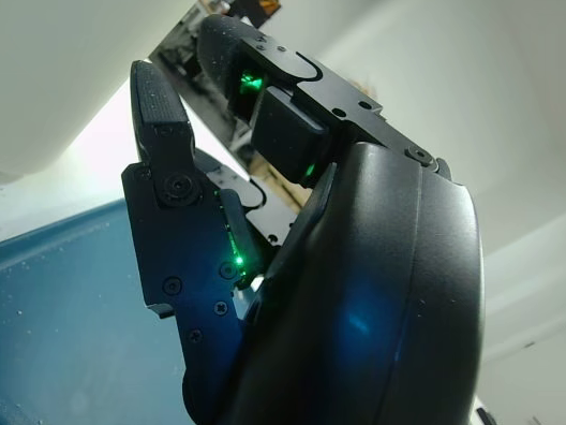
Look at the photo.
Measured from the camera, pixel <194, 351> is 67 mm away.
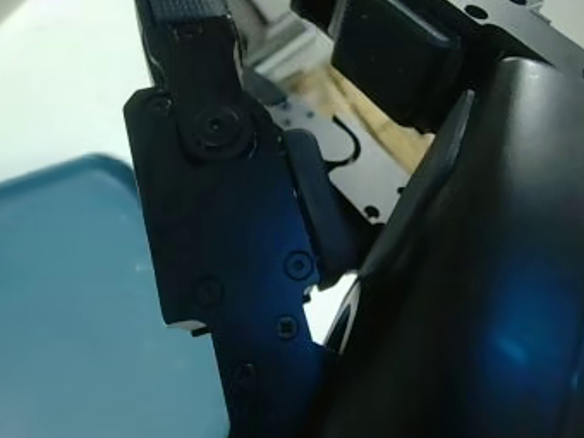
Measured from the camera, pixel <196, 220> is 76 mm away.
